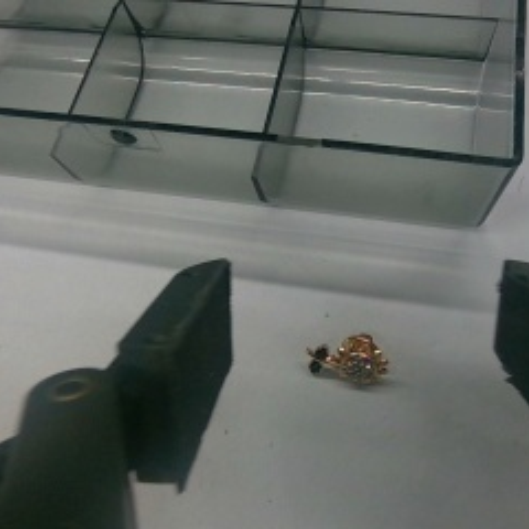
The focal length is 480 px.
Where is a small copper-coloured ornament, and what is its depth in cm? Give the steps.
Location: (358, 362)
Edges: (312, 371), (383, 354)
Span in the image = √((383 - 312)² + (371 - 354)²) = 73 px
True span ≈ 2.0 cm
Depth = focal length × true span / span in the image = 480 × 2.0 / 73 = 13.2 cm
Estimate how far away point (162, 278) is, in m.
0.14
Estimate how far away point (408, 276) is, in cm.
13.9
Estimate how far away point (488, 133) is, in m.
0.13
